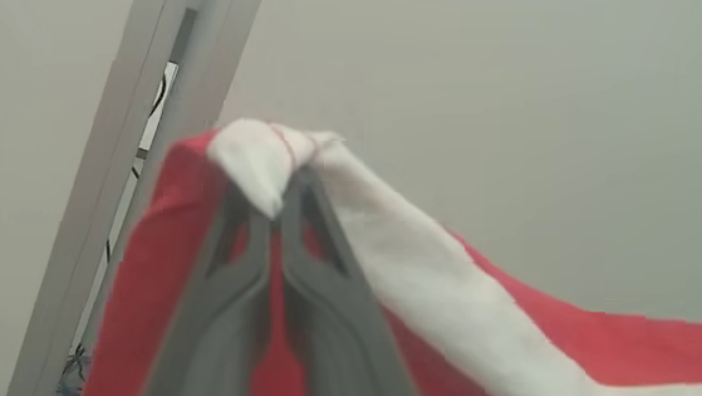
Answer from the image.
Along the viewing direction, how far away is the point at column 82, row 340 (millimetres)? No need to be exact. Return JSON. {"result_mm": 420}
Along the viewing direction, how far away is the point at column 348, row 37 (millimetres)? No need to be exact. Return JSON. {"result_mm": 406}
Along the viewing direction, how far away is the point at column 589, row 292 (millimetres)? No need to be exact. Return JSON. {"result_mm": 567}
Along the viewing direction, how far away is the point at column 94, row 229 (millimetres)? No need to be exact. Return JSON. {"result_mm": 391}
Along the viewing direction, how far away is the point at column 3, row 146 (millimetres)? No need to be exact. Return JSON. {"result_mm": 346}
